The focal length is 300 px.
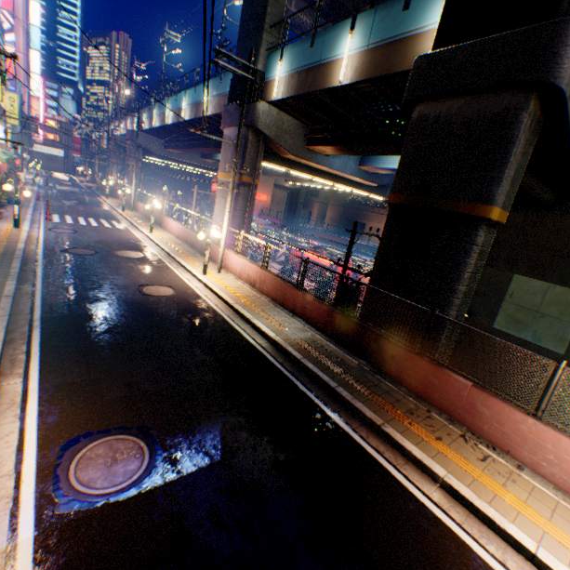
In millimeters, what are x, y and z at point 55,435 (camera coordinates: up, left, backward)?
(-2422, 3695, -4877)

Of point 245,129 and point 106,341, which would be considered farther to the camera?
point 245,129

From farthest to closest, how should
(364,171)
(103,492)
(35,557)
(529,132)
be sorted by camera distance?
(364,171) → (529,132) → (103,492) → (35,557)

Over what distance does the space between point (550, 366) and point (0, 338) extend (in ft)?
37.3

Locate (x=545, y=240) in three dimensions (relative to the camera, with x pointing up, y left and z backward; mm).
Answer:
(2161, -12554, -14127)

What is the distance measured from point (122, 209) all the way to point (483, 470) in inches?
1361

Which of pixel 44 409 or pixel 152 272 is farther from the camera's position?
pixel 152 272

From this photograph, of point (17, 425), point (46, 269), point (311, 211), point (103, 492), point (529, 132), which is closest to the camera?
point (103, 492)

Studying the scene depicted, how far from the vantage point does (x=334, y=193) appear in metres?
68.1

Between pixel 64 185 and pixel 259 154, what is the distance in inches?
1692

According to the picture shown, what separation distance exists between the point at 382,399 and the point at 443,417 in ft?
4.67

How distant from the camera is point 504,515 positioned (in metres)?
4.81

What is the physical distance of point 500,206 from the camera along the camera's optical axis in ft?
26.5

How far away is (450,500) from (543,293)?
1368 cm

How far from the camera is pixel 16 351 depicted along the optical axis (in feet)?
21.8

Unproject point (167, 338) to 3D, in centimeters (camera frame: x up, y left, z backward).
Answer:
(-149, 331, -850)

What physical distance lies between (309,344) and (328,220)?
63.3 meters

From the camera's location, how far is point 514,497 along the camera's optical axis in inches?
204

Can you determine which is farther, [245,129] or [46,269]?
[245,129]

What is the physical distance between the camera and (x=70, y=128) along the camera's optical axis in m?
72.5

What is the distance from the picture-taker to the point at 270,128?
17.6m

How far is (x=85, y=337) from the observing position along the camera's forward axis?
773 centimetres

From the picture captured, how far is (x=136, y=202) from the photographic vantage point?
3214 centimetres
